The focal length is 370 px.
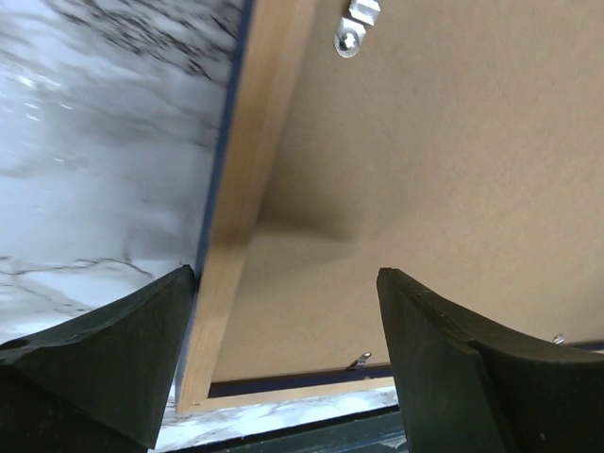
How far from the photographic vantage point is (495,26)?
0.410ft

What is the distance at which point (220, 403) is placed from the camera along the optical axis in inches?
8.45

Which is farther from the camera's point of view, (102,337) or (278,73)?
(278,73)

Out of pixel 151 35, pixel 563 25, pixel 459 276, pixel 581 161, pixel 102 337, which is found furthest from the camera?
pixel 459 276

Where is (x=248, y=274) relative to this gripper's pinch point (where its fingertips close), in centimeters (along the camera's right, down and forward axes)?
(-1.9, 0.1, 1.7)

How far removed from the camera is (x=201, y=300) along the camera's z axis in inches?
6.18

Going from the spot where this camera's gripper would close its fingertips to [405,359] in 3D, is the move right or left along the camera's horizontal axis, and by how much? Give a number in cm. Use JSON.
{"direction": "right", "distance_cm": 3.7}

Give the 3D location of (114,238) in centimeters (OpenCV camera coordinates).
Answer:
(-7.4, 0.3, 14.3)

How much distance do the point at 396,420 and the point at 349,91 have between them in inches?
14.45

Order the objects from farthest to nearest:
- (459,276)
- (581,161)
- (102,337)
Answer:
(459,276)
(581,161)
(102,337)

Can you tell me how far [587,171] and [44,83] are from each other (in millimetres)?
237

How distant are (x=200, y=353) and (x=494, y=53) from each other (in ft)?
0.587

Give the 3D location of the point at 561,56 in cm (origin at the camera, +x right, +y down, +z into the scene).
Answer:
(9.9, -6.7, 14.1)

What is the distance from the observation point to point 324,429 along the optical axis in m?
0.347

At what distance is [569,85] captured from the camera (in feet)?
0.494

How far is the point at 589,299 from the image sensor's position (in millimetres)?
298

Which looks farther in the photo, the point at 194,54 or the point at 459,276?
the point at 459,276

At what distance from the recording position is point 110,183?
12.7 cm

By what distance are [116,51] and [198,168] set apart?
4.4 centimetres

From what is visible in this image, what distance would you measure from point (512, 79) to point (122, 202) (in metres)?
0.154

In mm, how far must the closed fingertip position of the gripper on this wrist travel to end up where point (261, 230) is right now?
22

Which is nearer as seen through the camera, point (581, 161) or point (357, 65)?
point (357, 65)

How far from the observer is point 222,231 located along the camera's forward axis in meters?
0.138

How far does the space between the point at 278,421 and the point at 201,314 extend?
186 millimetres

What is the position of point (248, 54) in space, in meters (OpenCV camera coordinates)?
(-0.016, -0.050, 0.104)

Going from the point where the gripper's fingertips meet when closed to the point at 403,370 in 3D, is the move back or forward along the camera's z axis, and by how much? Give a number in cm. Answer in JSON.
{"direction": "back", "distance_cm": 3.5}

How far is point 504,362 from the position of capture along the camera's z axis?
2.35 inches
